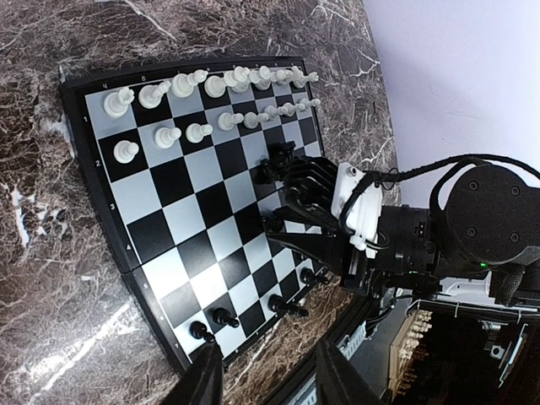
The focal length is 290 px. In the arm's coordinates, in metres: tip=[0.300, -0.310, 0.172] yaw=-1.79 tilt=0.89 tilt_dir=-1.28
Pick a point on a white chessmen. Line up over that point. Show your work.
White chessmen: at (116, 103)
Going straight down, the gripper lands at: (124, 276)
Error right in the image ≈ -0.008 m
Error up in the image ≈ 0.122 m
Image right, in the arm's axes = (cos(yaw), sin(yaw)) = (cos(-1.79), sin(-1.79)) = (-0.217, -0.976)
Image up, in the arm's axes = (-sin(yaw), cos(yaw)) = (0.976, -0.217)
Move = error right × image right + error up × image up = -0.008 × (-0.217, -0.976) + 0.122 × (0.976, -0.217) = (0.121, -0.019) m
Target = tip + move = (0.300, -0.310) + (0.121, -0.019) = (0.421, -0.329) m
Distance to move = √(0.121² + (-0.019)²) = 0.122 m
Lined up to begin with (within 0.02 m)? 0.122 ≥ 0.02, so no
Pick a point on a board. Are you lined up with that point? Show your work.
Board: at (180, 210)
Going straight down, the gripper lands at: (124, 276)
Error right in the image ≈ 0.050 m
Error up in the image ≈ 0.047 m
Image right, in the arm's axes = (cos(yaw), sin(yaw)) = (cos(-1.79), sin(-1.79)) = (-0.217, -0.976)
Image up, in the arm's axes = (-sin(yaw), cos(yaw)) = (0.976, -0.217)
Move = error right × image right + error up × image up = 0.050 × (-0.217, -0.976) + 0.047 × (0.976, -0.217) = (0.035, -0.059) m
Target = tip + move = (0.300, -0.310) + (0.035, -0.059) = (0.335, -0.369) m
Distance to move = √(0.035² + (-0.059)²) = 0.069 m
Lined up (within 0.02 m)? 0.069 ≥ 0.02, so no
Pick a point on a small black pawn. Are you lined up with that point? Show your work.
Small black pawn: at (308, 278)
Going straight down, the gripper lands at: (124, 276)
Error right in the image ≈ 0.209 m
Error up in the image ≈ -0.041 m
Image right, in the arm's axes = (cos(yaw), sin(yaw)) = (cos(-1.79), sin(-1.79)) = (-0.217, -0.976)
Image up, in the arm's axes = (-sin(yaw), cos(yaw)) = (0.976, -0.217)
Move = error right × image right + error up × image up = 0.209 × (-0.217, -0.976) + (-0.041) × (0.976, -0.217) = (-0.085, -0.195) m
Target = tip + move = (0.300, -0.310) + (-0.085, -0.195) = (0.215, -0.505) m
Distance to move = √((-0.085)² + (-0.195)²) = 0.213 m
Lined up (within 0.02 m)? 0.213 ≥ 0.02, so no
